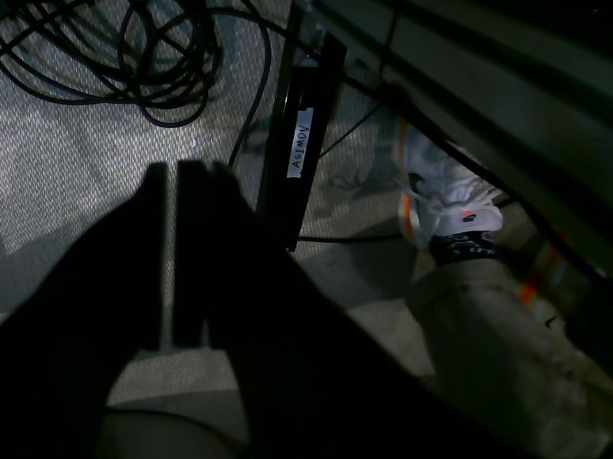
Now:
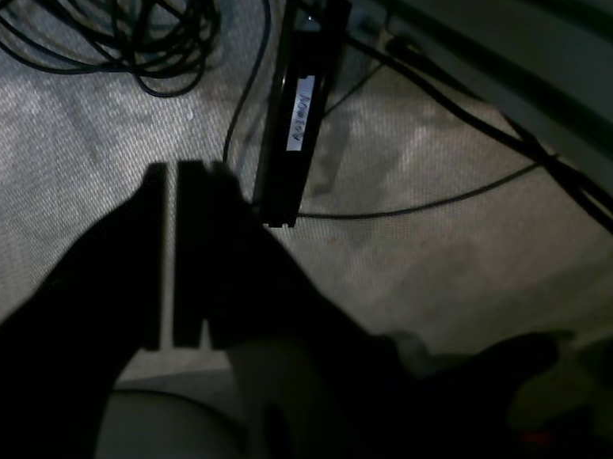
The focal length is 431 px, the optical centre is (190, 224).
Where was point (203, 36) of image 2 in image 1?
[205, 69]
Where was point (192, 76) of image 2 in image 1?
[195, 106]
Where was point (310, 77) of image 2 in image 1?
[309, 110]
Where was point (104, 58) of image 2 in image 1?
[110, 90]
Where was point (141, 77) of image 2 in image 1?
[146, 108]
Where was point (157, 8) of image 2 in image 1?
[161, 43]
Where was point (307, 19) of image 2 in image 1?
[305, 56]
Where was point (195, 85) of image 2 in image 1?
[198, 115]
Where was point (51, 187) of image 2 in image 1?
[56, 211]
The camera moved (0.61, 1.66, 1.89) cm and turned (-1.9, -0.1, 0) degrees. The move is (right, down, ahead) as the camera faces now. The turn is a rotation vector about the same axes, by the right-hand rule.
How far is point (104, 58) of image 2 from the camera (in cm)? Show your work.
Same point in image 1: (110, 90)
Lens distortion: small
Without the rotation = (110, 90) rotated by (1.9, 0.1, 0) degrees = (110, 74)
Shift in y = 74 - 58 = 16 px
Pixels from centre = 74 - 224 = -150 px
Depth = (focal length * move down - pixels from centre * move ahead) / shift = (431 * 1.66 - (-150) * 1.89) / 16 = (715.46 - (-283.5)) / 16 = 998.96 / 16 = 62.4 cm
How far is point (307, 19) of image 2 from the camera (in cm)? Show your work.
Same point in image 1: (305, 56)
Lens distortion: small
Without the rotation = (305, 56) rotated by (1.9, 0.1, 0) degrees = (307, 39)
Shift in y = 39 - 19 = 20 px
Pixels from centre = 39 - 224 = -185 px
Depth = (focal length * move down - pixels from centre * move ahead) / shift = (431 * 1.66 - (-185) * 1.89) / 20 = (715.46 - (-349.65)) / 20 = 1065.11 / 20 = 53.3 cm
